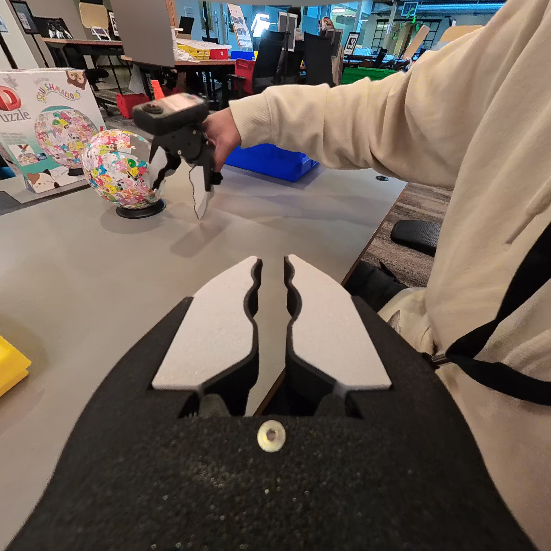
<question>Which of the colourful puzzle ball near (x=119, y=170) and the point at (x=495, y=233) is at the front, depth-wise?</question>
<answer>The point at (x=495, y=233)</answer>
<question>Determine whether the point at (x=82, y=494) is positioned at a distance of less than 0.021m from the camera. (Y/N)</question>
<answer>N</answer>
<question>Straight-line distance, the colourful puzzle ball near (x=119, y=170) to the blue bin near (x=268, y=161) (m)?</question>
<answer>0.337m</answer>
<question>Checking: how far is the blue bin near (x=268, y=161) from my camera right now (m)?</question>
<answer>0.581m</answer>
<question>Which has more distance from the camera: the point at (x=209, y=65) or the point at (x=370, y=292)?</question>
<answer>The point at (x=209, y=65)</answer>
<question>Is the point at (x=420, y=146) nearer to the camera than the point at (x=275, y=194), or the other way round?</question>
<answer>The point at (x=420, y=146)</answer>
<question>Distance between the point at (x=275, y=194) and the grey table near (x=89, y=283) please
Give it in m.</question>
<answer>0.391m</answer>
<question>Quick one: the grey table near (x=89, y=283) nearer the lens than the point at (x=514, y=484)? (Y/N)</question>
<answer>N</answer>
